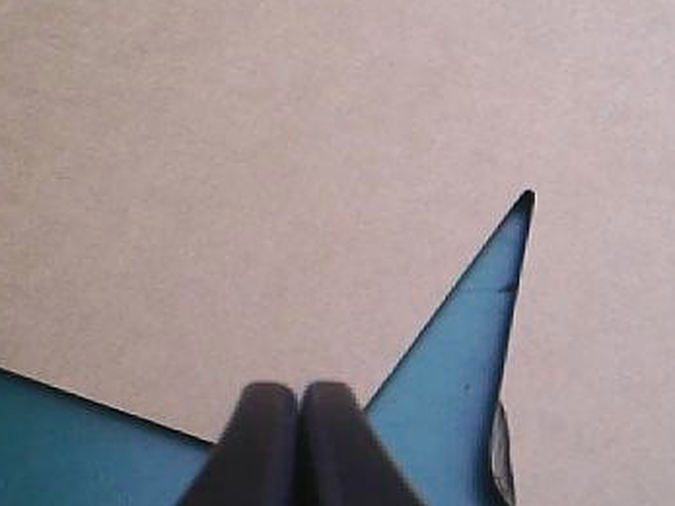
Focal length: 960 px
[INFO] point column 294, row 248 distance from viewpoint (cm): 26.5
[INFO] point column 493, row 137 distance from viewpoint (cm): 28.4
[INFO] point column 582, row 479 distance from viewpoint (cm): 24.3
